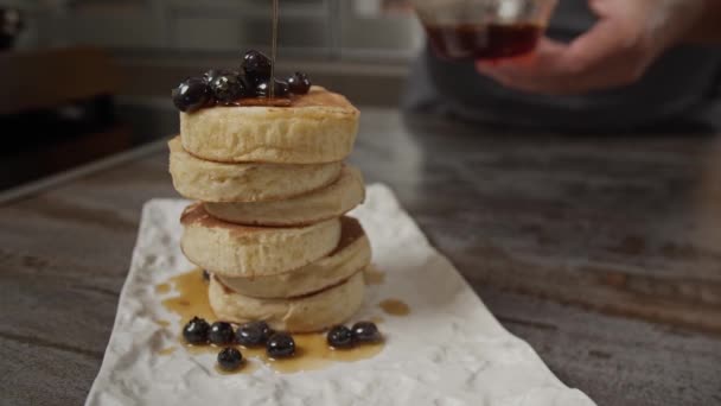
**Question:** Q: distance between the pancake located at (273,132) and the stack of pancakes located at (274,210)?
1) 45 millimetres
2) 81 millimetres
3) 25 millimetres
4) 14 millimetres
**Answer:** 1

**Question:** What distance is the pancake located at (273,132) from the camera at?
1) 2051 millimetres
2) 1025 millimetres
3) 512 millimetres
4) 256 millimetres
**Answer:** 3

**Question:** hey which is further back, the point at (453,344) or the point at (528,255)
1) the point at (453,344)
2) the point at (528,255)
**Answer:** 2

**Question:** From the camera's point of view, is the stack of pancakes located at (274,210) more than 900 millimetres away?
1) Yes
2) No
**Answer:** 2

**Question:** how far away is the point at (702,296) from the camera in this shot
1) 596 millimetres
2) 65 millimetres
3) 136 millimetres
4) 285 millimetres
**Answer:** 1

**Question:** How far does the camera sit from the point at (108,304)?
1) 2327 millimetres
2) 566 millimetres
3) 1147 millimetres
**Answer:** 2

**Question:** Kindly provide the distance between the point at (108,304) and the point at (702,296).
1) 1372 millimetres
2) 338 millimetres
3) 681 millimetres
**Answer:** 2

